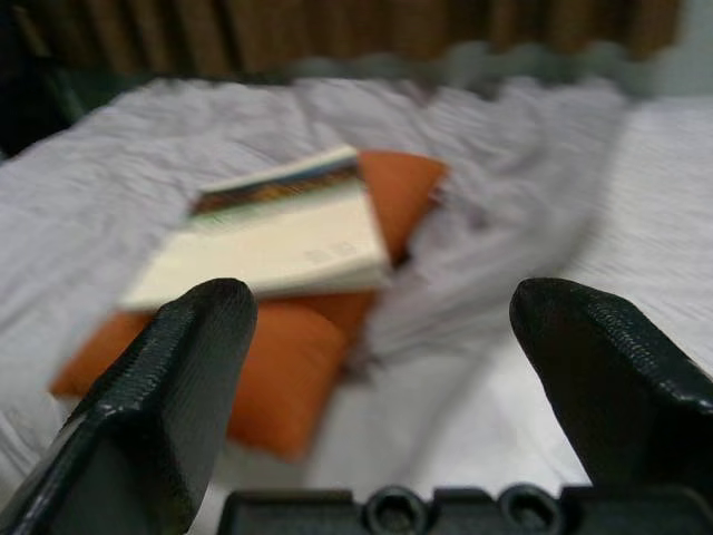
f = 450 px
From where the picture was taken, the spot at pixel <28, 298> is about 58 centimeters away.
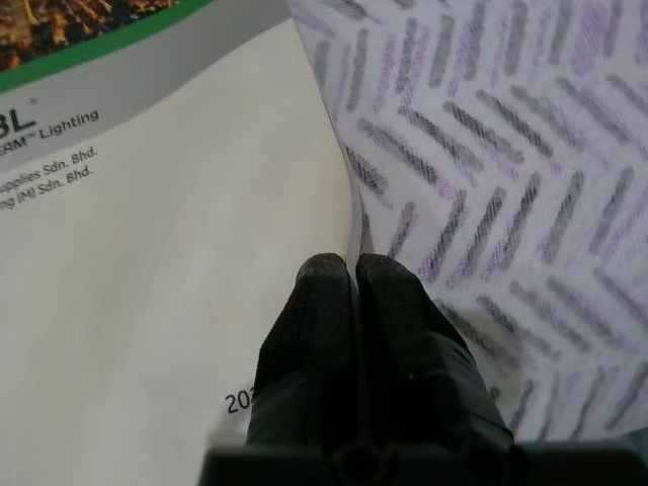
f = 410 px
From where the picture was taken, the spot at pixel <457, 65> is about 14 centimeters away.
